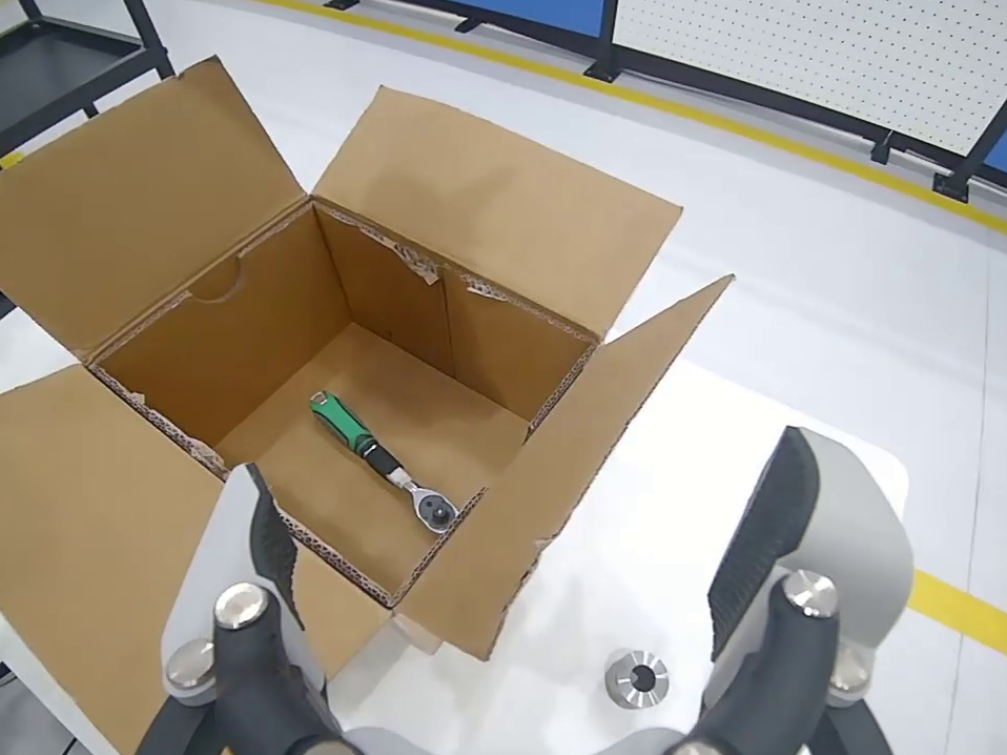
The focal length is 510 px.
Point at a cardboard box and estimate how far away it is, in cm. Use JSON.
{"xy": [72, 487], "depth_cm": 28.9}
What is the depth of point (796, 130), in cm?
196.9
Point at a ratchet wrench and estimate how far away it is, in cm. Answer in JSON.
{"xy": [383, 458], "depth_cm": 47.4}
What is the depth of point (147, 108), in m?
0.361
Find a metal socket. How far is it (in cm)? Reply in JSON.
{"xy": [633, 681], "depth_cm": 40.5}
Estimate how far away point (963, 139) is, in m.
1.675
